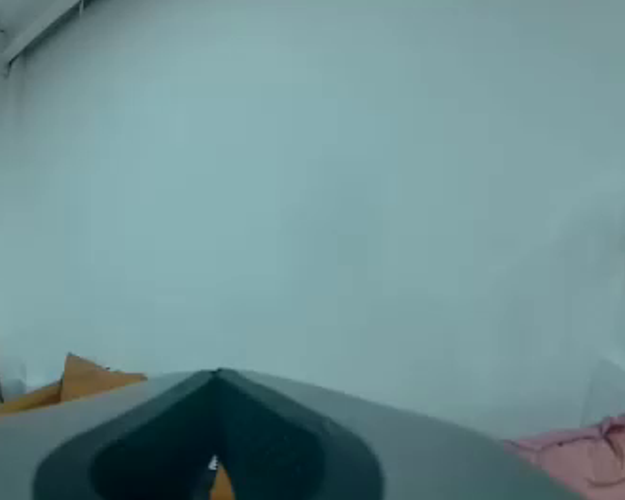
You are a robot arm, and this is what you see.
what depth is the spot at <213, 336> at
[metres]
about 0.989 m
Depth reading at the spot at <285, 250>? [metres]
about 0.928 m
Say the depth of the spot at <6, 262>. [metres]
about 1.185 m
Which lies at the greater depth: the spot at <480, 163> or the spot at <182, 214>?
the spot at <182, 214>
